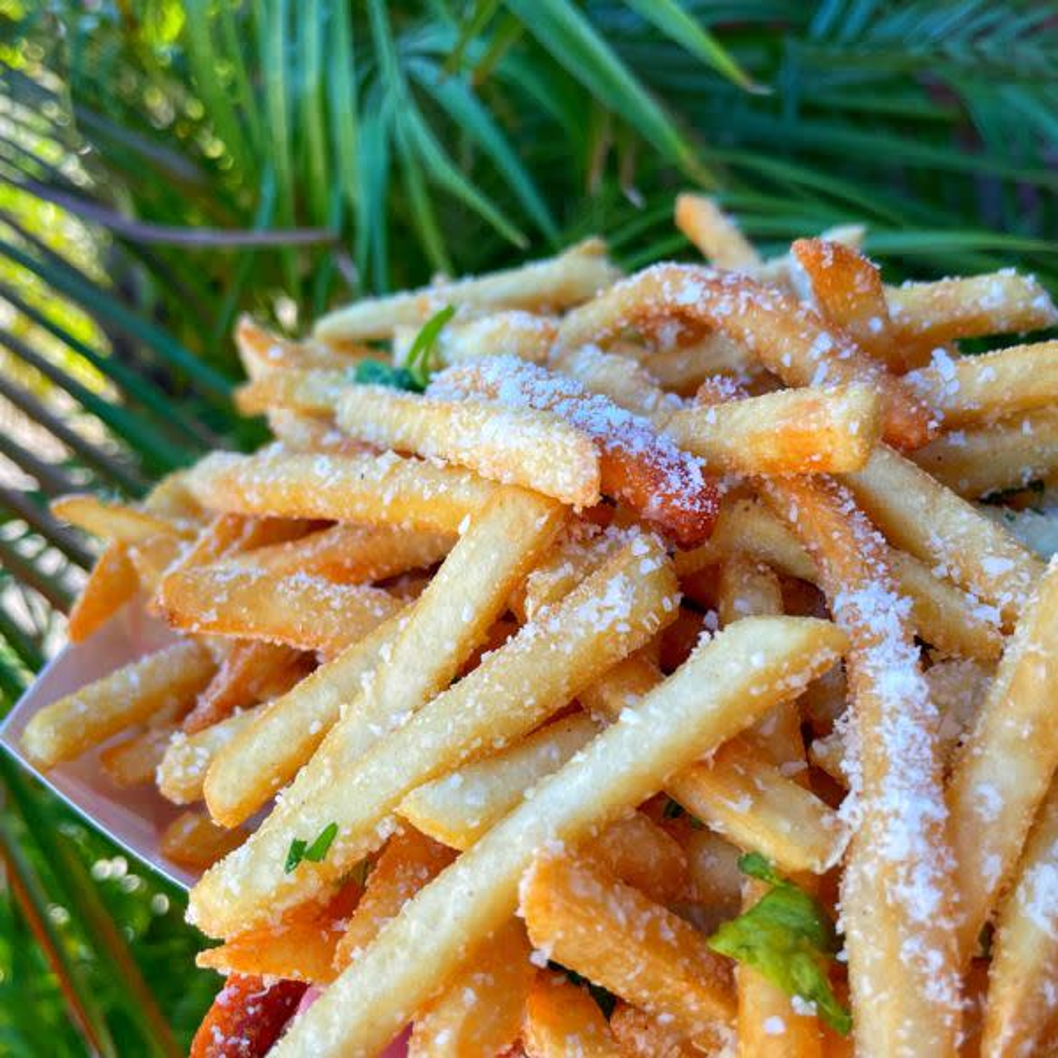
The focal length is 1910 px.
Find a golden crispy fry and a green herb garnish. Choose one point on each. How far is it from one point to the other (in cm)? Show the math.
Golden crispy fry: at (568, 819), depth ≈ 23.0 cm
Green herb garnish: at (785, 942), depth ≈ 22.6 cm
Gap across the image ≈ 2.9 cm
Depth gap = 23.0 - 22.6 = 0.4 cm
Total distance = √(gap across the image² + depth gap²) = √(2.9² + 0.4²) = 2.9 cm
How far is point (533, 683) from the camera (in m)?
0.24
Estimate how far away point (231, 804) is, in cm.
26.1
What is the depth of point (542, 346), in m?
0.30
